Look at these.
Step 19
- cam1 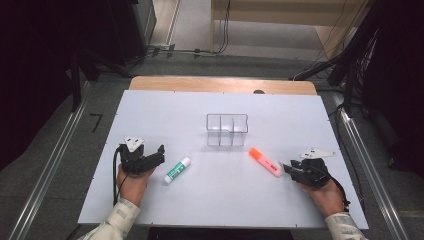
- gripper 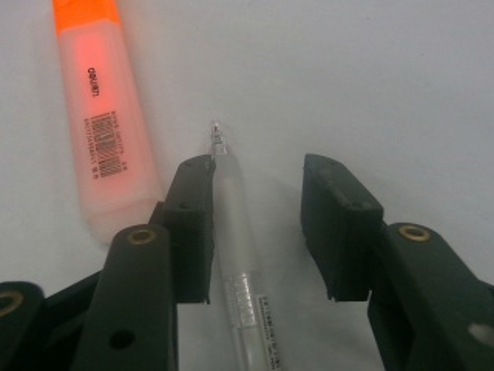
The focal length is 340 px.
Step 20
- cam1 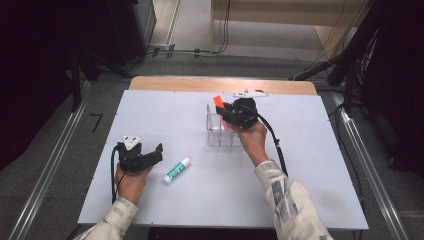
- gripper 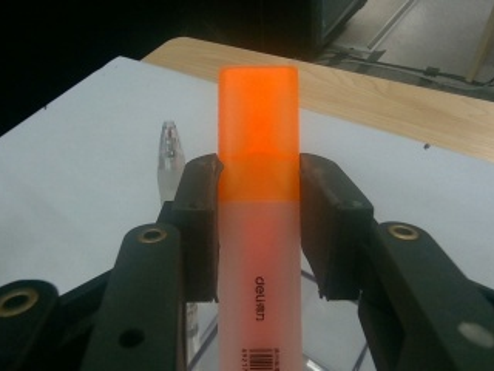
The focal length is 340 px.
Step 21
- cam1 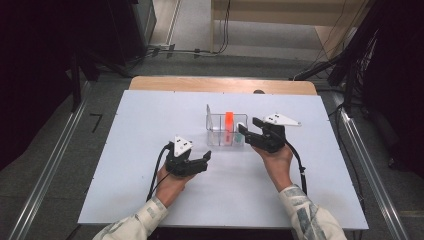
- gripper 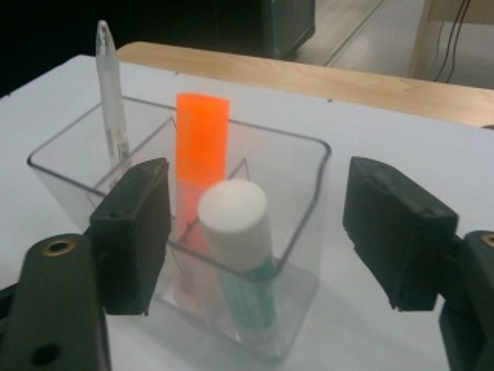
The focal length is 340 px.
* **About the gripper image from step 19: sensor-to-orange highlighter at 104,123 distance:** 10.8cm.
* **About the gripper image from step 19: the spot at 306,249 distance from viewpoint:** 10.9cm.
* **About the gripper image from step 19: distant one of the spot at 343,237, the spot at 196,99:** The spot at 196,99.
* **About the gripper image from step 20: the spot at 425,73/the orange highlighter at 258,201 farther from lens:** The spot at 425,73.
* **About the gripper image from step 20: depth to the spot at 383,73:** 152.5cm.
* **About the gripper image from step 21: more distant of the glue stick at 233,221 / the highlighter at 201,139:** The highlighter.
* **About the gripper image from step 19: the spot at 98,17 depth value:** 12.5cm.
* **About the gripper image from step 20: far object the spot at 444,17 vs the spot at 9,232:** The spot at 444,17.
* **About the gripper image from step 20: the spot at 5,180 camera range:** 32.7cm.
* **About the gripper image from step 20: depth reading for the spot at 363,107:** 34.6cm.
